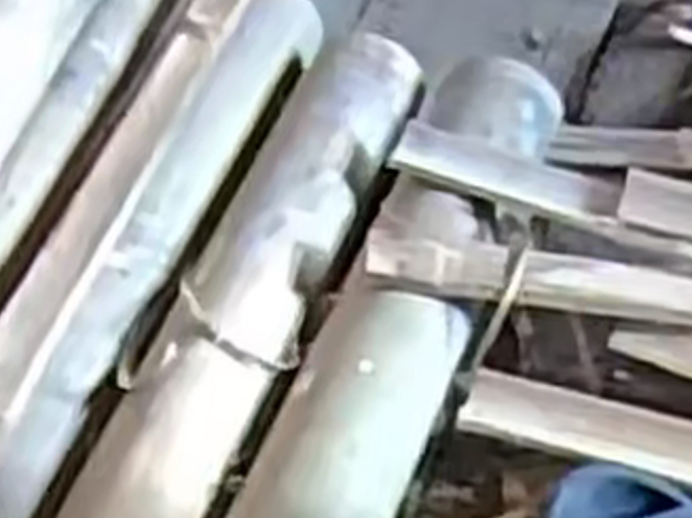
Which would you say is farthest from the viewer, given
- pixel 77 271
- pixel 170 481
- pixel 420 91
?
pixel 420 91

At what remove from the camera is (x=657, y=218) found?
1072mm

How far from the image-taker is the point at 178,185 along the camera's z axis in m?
1.13

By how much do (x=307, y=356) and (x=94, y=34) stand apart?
0.34 meters

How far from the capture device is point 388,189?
1.08m

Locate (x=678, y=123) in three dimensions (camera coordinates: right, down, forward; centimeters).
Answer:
(25.4, -10.3, 124.3)

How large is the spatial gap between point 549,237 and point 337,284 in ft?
0.46

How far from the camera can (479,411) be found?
1018mm

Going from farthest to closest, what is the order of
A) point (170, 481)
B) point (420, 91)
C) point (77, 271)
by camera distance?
point (420, 91)
point (77, 271)
point (170, 481)

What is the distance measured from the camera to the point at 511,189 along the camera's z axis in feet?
3.58

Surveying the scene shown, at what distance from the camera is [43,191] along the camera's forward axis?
3.622 ft

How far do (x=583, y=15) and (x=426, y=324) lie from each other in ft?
1.38

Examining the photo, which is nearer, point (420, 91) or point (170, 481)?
point (170, 481)

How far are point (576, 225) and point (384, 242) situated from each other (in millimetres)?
131

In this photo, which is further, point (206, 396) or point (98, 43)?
point (98, 43)

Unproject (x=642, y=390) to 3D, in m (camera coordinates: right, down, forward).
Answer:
(0.190, 0.084, 1.050)

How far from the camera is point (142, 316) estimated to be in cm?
108.2

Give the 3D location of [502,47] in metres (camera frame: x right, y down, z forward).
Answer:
(0.122, -0.165, 1.273)

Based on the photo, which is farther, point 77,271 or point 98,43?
point 98,43

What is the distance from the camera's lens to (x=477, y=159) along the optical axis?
1.11 metres

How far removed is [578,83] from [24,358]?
1.688 feet

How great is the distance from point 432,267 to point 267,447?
16.2cm

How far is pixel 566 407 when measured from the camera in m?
1.03
